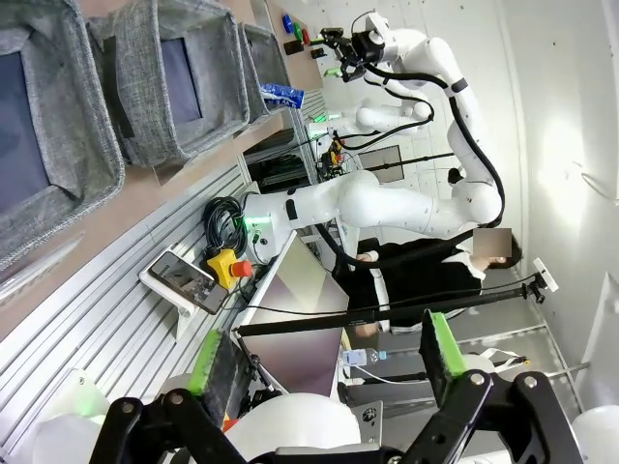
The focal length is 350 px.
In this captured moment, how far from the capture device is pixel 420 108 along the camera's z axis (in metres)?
1.82

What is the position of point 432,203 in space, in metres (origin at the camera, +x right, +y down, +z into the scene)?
(0.320, -0.088, 0.866)

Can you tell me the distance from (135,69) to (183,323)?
0.48 m

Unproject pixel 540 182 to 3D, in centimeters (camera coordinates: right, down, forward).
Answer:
(225.2, -53.9, 286.7)

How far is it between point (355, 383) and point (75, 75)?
5.013 feet

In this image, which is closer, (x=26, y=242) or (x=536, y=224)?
(x=26, y=242)

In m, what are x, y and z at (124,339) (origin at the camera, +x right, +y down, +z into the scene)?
(-0.308, 0.170, 0.509)

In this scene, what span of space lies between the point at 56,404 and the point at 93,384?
0.07m

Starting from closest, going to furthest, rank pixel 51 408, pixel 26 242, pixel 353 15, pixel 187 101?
pixel 26 242 → pixel 51 408 → pixel 187 101 → pixel 353 15

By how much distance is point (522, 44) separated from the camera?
236.6 cm

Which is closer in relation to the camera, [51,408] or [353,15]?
[51,408]

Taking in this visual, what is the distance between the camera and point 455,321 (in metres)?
3.35

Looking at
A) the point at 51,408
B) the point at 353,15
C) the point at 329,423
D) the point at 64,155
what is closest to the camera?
the point at 329,423

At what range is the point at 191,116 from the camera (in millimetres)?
558

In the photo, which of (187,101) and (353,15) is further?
(353,15)

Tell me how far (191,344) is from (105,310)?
23.6cm

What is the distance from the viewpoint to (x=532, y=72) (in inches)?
93.66

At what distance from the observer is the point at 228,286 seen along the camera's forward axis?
77.4cm

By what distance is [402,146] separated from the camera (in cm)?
331.9

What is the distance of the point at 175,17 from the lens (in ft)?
1.35

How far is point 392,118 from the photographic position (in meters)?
1.94

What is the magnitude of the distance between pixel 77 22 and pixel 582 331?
3.35 meters

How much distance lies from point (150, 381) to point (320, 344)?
58.0 cm
